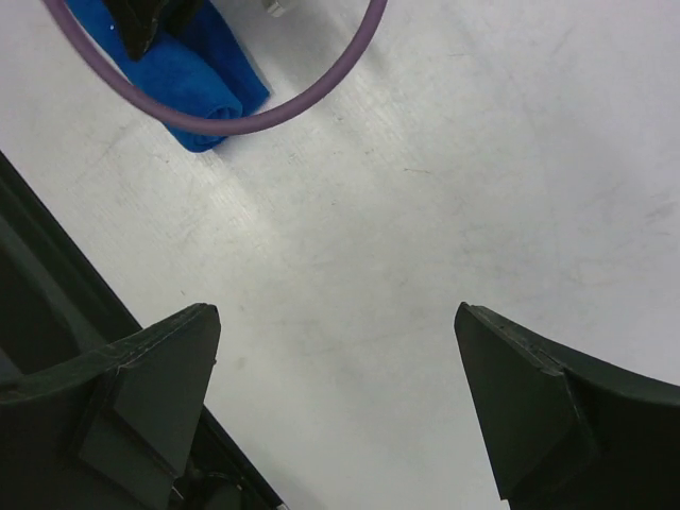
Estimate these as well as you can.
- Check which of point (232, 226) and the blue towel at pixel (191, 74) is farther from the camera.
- Point (232, 226).
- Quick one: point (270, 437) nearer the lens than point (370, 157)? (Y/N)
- N.
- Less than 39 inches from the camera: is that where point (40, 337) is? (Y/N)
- Y.
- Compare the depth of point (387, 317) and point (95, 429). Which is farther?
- Point (387, 317).
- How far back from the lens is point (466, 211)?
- 14.4 inches.
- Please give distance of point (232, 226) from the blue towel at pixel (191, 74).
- 5.1 inches.
